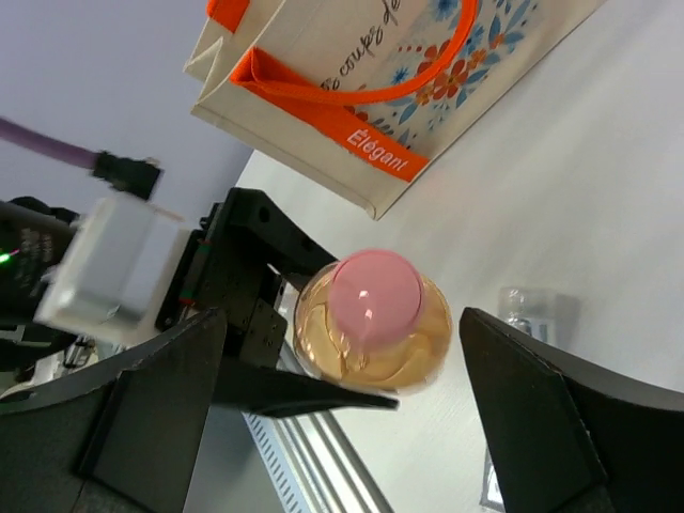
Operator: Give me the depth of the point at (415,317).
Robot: ~17.2 centimeters.
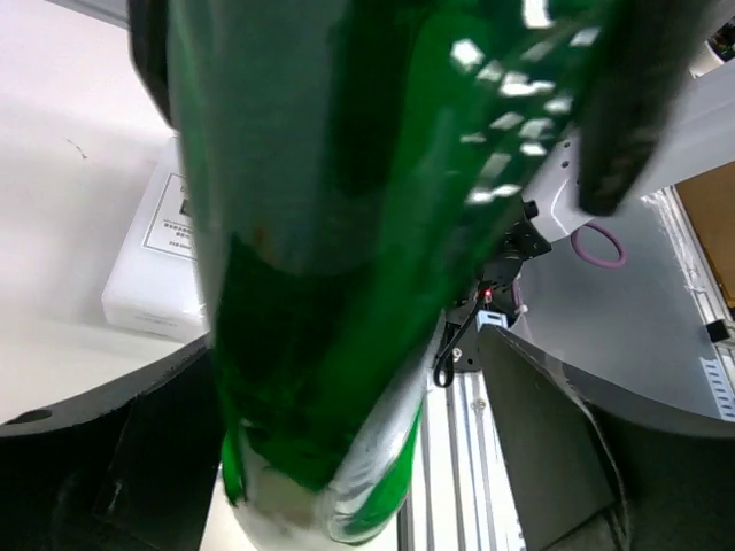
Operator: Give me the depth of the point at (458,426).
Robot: ~41.1 centimeters.
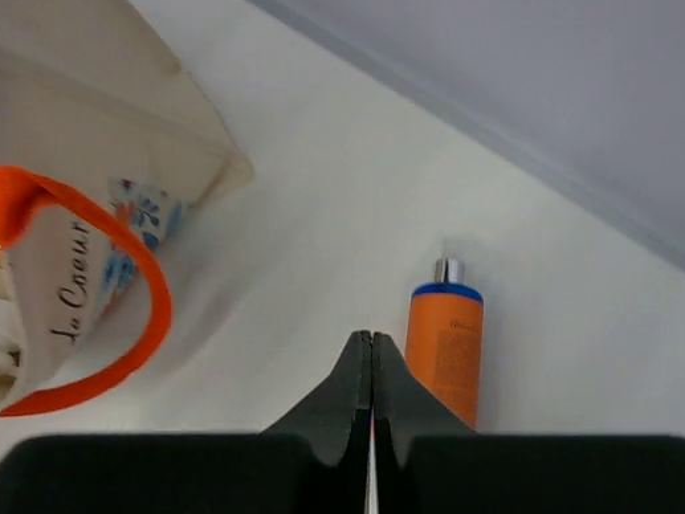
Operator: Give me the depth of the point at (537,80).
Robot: ~41.7 centimeters.
